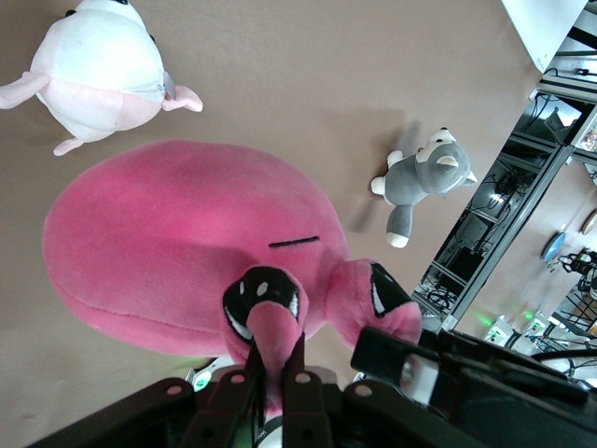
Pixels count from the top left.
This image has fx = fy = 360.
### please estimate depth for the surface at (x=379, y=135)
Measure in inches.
Depth: 30.1 in.

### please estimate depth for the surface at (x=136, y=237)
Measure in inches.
Depth: 7.2 in.

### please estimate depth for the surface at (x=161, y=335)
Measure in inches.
Depth: 7.2 in.

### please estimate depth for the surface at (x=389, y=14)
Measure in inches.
Depth: 24.7 in.

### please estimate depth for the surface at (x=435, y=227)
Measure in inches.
Depth: 44.4 in.

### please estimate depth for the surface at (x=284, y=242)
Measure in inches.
Depth: 7.6 in.

